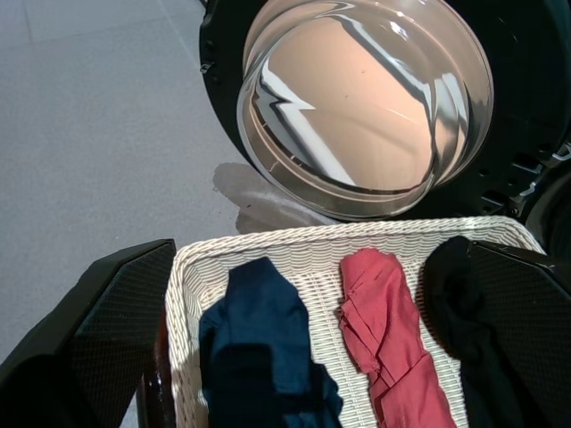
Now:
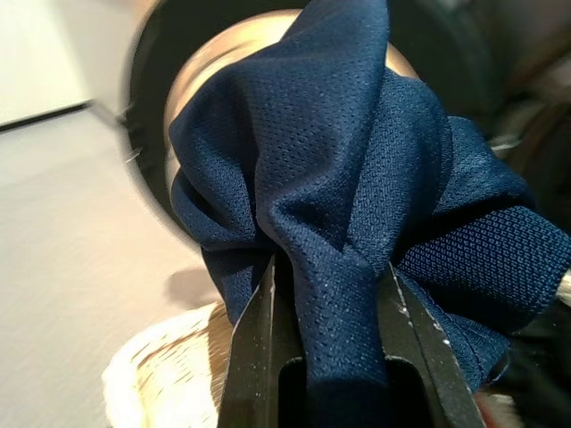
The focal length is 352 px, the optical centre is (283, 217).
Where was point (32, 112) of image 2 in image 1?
out of view
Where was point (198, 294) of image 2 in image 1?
[238, 190]
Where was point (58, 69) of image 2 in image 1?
out of view
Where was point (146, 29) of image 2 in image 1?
out of view
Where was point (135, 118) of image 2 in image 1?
[207, 34]
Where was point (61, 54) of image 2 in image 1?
out of view
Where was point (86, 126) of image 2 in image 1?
out of view
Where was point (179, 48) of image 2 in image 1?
out of view
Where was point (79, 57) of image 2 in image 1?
out of view
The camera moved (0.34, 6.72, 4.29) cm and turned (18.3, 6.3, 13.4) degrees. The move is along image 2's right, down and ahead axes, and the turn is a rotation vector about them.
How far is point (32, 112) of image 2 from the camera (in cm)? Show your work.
In image 1: out of view, so can't triangulate
Depth by eye ≈ 138.2 cm
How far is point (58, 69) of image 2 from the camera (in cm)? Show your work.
In image 1: out of view, so can't triangulate
Depth by eye ≈ 135.6 cm
